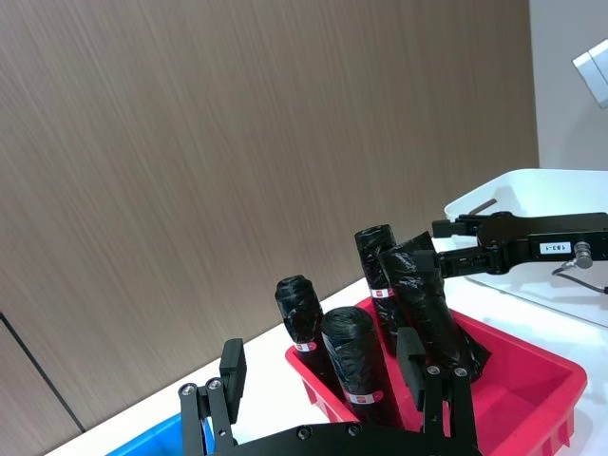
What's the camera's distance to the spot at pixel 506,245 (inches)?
Along the camera's viewing axis, the spot at pixel 506,245 is 11.8 in out.
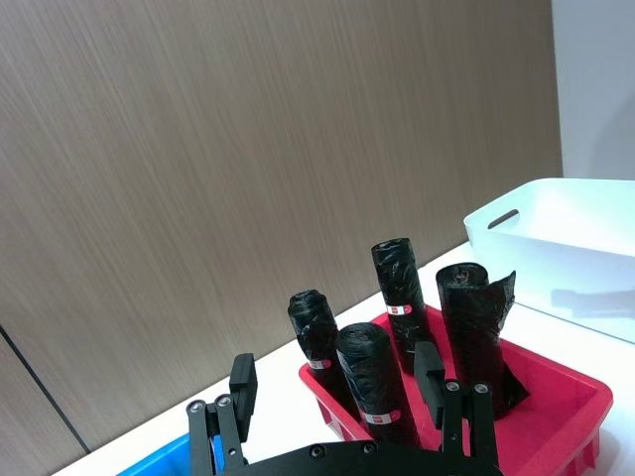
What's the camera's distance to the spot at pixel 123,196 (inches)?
Along the camera's viewing axis, the spot at pixel 123,196 is 18.8 in out.
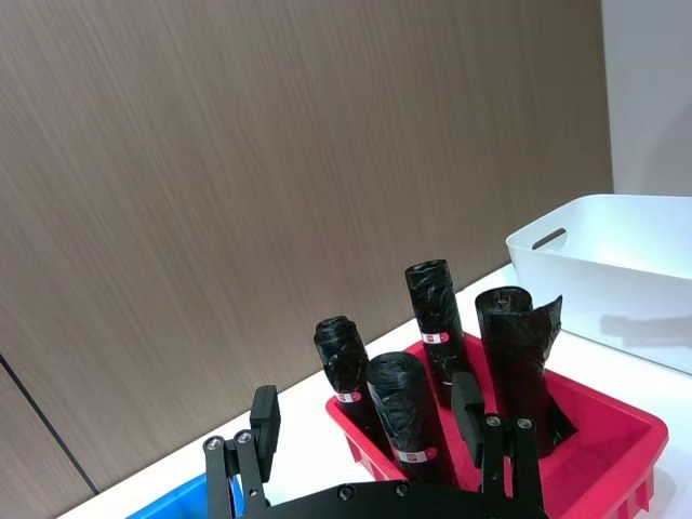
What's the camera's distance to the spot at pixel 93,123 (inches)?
Along the camera's viewing axis, the spot at pixel 93,123 is 17.5 in out.
